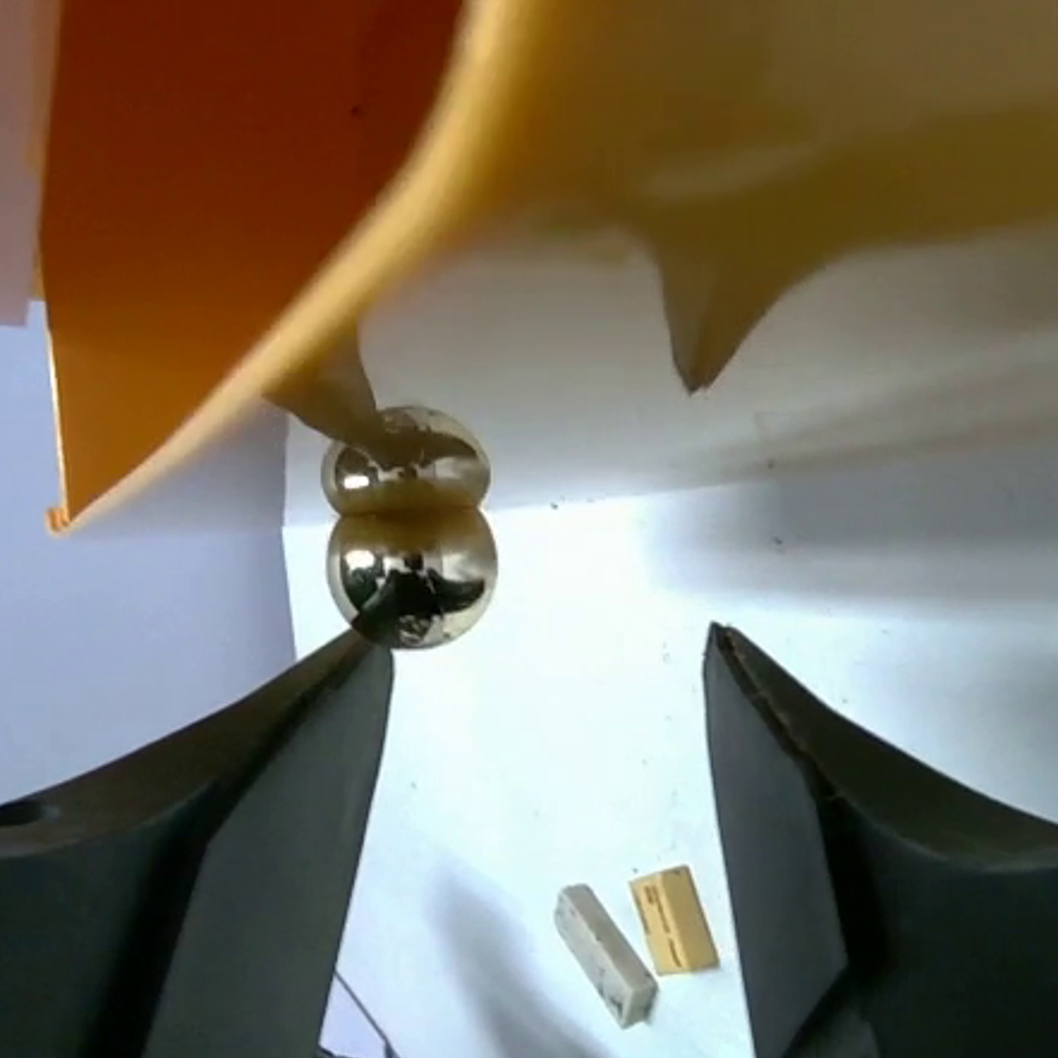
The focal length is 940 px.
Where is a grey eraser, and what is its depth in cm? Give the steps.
Pixel: (621, 980)
Edge pixels: (563, 892), (645, 1015)
Apparent size = sqrt((645 - 563)^2 + (1015 - 892)^2) = 148 px
True size ≈ 5.5 cm
Depth = focal length * true size / apparent size = 940 * 5.5 / 148 = 34.9 cm
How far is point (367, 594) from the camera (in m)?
0.120
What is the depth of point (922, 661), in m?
0.225
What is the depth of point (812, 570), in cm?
25.4
